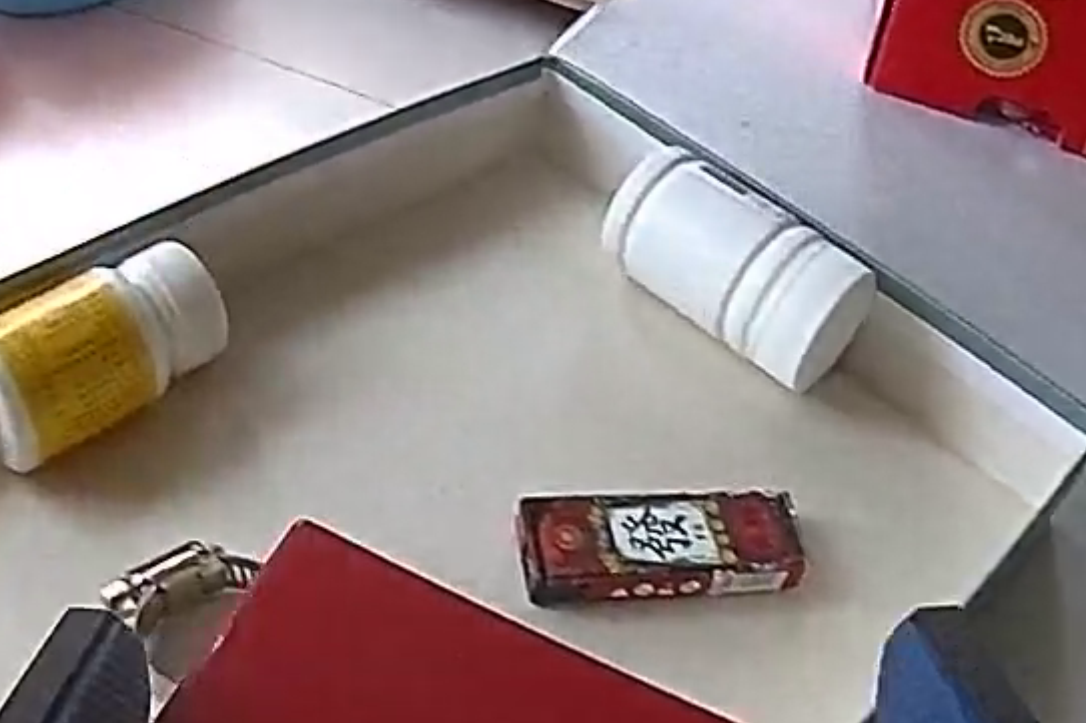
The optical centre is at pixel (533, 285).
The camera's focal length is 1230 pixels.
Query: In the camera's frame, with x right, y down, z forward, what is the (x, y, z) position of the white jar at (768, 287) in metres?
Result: (0.067, -0.006, 0.314)
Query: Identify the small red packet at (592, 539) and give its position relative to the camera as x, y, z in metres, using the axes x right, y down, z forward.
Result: (0.018, 0.051, 0.272)
